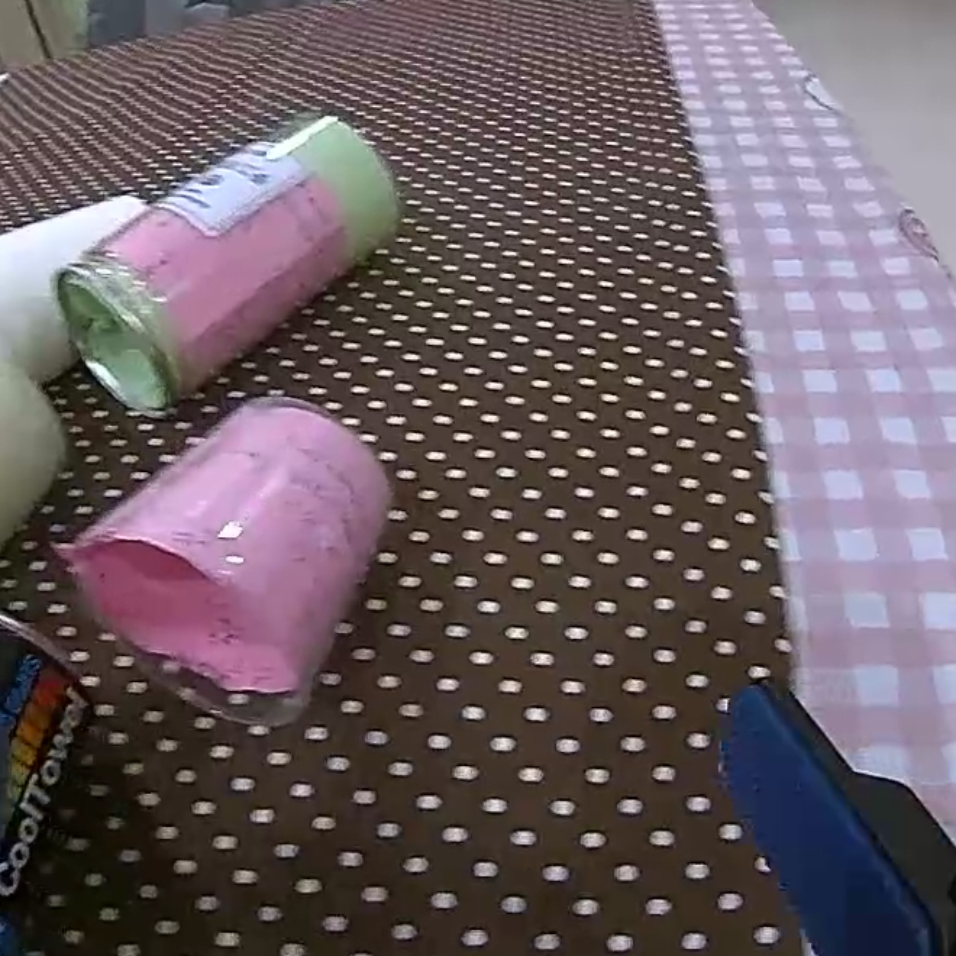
**Question:** In a top-to-bottom list of what's in the photo, would the white cup at pixel column 0, row 302 be placed after the pink cup at pixel column 226, row 569?
**Answer:** no

**Question:** Asked which side of the pink cup at pixel column 226, row 569 the white cup at pixel column 0, row 302 is on, which answer would be a lie, right or left?
**Answer:** right

**Question:** Which fits the blank to make this false, closer to or farther from: 'the white cup at pixel column 0, row 302 is ___ the camera than the pink cup at pixel column 226, row 569'?
**Answer:** closer to

**Question:** If a flashlight at the pink cup at pixel column 226, row 569 were aimed straight at the white cup at pixel column 0, row 302, which way across the photo would its beam point, left or right?
**Answer:** left

